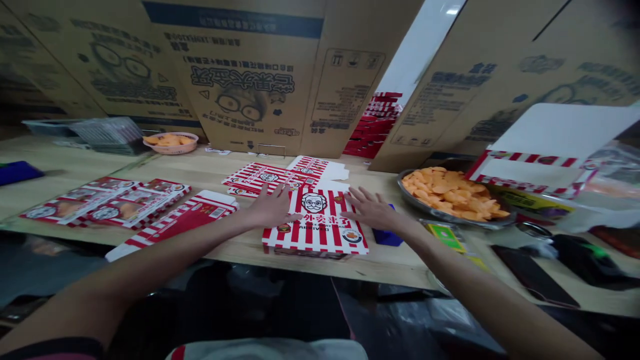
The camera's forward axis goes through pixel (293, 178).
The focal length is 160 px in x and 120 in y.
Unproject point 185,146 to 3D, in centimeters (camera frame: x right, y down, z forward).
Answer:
(-52.4, -20.6, 76.3)

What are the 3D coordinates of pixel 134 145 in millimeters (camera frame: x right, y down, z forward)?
(-720, -203, 715)

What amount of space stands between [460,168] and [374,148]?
38.1 centimetres

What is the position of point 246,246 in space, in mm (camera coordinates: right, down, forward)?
(-124, 236, 413)

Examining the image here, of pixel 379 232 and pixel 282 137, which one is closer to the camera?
pixel 379 232

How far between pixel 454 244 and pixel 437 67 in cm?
70.7

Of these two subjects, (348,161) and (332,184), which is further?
(348,161)

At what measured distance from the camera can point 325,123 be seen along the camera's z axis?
2.219 ft

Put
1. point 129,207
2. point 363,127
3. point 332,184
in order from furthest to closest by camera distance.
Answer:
point 363,127
point 332,184
point 129,207

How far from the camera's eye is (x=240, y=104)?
61.9cm

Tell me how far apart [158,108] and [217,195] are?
2.205 ft

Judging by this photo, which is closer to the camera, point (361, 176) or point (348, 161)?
point (361, 176)

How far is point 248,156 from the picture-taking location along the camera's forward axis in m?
0.819

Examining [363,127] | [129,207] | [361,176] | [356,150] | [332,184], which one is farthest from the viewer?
[356,150]

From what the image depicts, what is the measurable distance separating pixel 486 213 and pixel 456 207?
66mm

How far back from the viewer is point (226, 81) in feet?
1.778

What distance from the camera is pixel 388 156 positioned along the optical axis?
0.716 m

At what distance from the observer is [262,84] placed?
0.550 meters

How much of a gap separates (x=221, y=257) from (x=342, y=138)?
0.746 metres

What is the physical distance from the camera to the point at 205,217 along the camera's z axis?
43.4 cm

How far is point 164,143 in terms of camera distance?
2.410 ft

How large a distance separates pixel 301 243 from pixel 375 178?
0.563 metres

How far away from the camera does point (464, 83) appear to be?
513 mm
